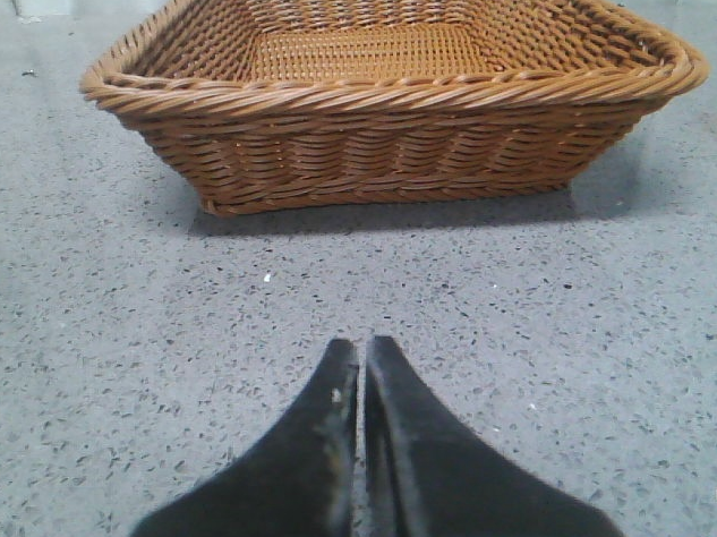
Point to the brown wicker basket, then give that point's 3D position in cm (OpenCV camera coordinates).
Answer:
(391, 121), at (1.2, -5.5, 20.6)

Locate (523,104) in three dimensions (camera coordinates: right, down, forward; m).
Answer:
(0.059, -0.058, 0.197)

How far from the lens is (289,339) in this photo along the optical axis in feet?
0.631

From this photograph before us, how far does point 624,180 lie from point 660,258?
0.212 feet

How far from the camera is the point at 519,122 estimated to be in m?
0.210

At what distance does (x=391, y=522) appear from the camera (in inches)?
2.42

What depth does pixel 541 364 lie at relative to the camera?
7.10 inches

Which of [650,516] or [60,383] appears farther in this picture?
[60,383]

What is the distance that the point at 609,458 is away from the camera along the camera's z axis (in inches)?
6.05

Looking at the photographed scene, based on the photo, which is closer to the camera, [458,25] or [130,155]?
[130,155]

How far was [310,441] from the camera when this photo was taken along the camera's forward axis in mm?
73

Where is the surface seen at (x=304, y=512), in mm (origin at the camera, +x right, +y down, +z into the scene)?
(-5, 23, 55)

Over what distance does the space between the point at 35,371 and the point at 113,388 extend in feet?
0.096

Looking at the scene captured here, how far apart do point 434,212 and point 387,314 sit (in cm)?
7.3

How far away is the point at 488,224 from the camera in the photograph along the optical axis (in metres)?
0.245

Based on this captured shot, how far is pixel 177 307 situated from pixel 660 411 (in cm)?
16.2

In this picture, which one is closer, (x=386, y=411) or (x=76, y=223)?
(x=386, y=411)

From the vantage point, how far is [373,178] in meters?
0.240
